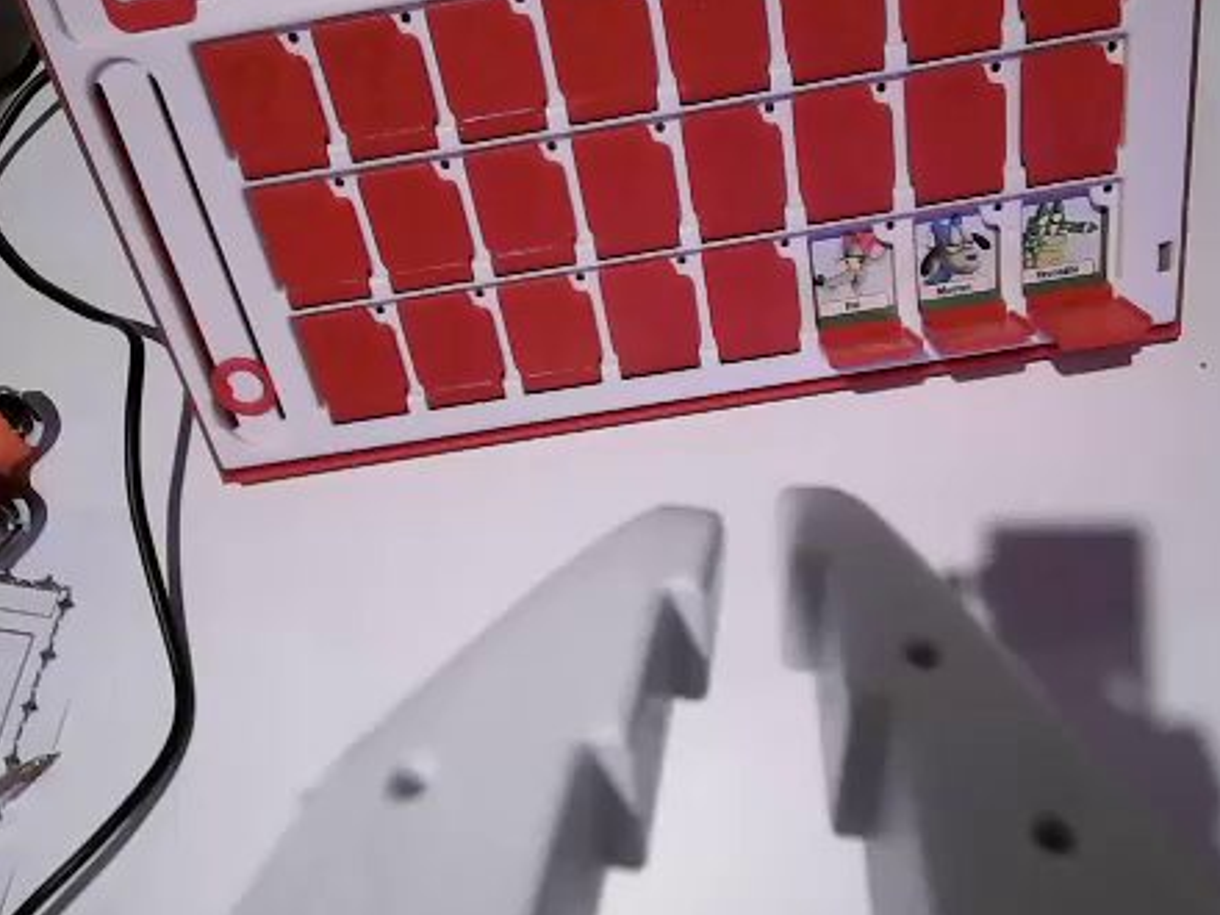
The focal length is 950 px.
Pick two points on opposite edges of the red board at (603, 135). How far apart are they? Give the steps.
Physical size: about 30.8 cm
Edges: (79, 135), (1190, 135)
Size in the image = 1190 - 79 = 1111 px
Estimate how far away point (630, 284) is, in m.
0.287
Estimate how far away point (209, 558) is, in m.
0.314
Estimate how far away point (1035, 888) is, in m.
0.056
